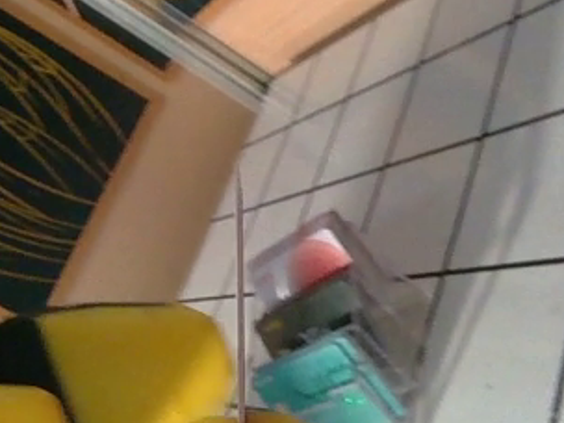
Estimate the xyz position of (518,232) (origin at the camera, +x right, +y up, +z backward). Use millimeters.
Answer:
(132, -12, -421)

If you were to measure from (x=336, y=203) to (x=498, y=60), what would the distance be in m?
0.171

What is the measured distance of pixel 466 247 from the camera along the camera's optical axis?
45.1 centimetres

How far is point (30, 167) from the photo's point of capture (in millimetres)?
820

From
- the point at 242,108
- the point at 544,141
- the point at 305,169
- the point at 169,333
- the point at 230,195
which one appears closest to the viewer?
the point at 169,333

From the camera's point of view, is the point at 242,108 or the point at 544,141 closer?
the point at 544,141

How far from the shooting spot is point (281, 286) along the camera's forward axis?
47.3cm

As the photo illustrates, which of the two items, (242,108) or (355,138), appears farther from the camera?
(242,108)

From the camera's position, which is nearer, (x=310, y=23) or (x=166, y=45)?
(x=310, y=23)

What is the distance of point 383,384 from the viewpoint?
40.8 centimetres

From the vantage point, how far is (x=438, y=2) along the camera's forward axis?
0.637 m

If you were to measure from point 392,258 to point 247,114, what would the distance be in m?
0.514

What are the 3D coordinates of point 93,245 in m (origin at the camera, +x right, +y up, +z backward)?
(-0.218, -0.040, -0.838)

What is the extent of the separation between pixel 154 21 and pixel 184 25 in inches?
1.52

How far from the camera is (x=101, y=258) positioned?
838 mm

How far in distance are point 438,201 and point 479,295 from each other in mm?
93

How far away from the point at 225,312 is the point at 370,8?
353 mm

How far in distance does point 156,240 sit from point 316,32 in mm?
308

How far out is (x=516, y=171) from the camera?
0.446 metres

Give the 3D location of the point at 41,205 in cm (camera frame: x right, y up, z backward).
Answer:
(-27.4, 0.7, -81.9)

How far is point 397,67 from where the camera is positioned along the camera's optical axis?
64.1 cm

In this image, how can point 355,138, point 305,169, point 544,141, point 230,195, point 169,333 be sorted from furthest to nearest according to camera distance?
point 230,195
point 305,169
point 355,138
point 544,141
point 169,333

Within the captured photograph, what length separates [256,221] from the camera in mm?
727
